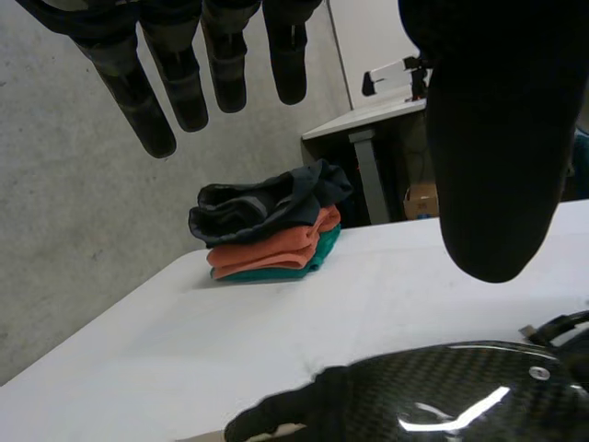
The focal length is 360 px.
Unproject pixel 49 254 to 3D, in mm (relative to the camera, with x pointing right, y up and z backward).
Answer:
(-442, -55, -642)

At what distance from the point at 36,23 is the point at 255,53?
89.1 cm

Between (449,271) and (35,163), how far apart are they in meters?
0.714

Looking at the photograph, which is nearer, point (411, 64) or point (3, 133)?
point (3, 133)

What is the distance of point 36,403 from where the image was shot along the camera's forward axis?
0.476 m

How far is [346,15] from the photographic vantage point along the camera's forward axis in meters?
2.278

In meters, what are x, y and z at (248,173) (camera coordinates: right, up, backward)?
(-0.169, 0.180, -1.287)

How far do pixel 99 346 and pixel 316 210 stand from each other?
1.352 feet

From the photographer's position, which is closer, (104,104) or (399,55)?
(104,104)

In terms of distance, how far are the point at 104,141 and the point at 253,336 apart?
0.568 m

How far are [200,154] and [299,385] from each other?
2.736 feet

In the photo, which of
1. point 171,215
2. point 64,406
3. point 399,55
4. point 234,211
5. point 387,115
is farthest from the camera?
point 399,55

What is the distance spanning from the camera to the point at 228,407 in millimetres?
367

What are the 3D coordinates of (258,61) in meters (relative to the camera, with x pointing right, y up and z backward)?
(-0.151, 0.658, -1.453)

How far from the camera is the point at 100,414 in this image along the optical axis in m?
0.412

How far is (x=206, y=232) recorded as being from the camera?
1.994 ft

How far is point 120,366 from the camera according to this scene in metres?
0.503

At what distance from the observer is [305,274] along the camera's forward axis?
1.979 feet

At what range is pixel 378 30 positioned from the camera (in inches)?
87.94

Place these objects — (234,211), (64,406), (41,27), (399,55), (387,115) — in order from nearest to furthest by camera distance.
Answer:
(64,406), (234,211), (41,27), (387,115), (399,55)

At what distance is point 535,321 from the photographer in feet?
1.185

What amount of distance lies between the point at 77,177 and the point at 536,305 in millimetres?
781

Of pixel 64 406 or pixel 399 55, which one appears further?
pixel 399 55
